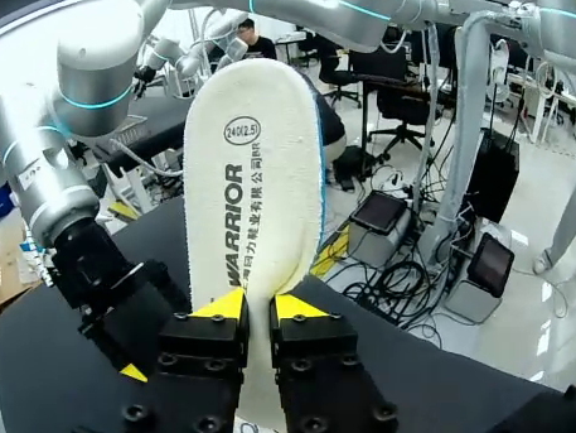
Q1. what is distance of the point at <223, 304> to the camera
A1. 94 mm

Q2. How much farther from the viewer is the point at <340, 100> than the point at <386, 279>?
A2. 2396 mm

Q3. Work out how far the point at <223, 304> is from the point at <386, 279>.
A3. 1199 mm

